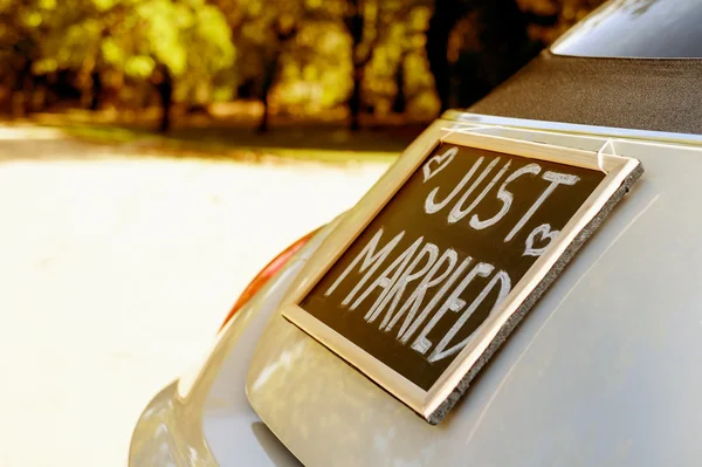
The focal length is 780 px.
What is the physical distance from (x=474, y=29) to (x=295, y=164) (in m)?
6.63

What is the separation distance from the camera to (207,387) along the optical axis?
173 centimetres

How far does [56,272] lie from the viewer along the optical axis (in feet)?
20.7

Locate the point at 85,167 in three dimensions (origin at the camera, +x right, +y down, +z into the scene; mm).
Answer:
(-4713, -1165, 13898)

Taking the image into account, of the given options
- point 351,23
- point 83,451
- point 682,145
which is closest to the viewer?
point 682,145

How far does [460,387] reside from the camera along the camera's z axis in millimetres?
1139

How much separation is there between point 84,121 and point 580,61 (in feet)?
95.1

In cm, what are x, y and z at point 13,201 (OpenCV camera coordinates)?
(-426, -40, 987)

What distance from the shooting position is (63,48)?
1964 centimetres

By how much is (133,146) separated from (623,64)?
18.0 metres

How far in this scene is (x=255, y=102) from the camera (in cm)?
3650

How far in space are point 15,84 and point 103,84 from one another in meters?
3.34

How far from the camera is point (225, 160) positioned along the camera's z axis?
16172 mm

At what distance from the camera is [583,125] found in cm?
144

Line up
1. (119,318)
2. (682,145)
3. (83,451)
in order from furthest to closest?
(119,318)
(83,451)
(682,145)

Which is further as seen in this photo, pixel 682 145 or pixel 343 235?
pixel 343 235

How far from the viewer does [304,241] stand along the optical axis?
89.5 inches

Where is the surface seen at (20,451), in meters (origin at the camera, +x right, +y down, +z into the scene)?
(-1.40, 0.92, 3.31)

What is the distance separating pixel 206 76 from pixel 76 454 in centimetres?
1837

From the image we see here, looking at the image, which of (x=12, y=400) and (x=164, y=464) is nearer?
(x=164, y=464)

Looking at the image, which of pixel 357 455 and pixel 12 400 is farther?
pixel 12 400

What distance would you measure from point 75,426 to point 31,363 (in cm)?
90

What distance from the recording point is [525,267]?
1211mm
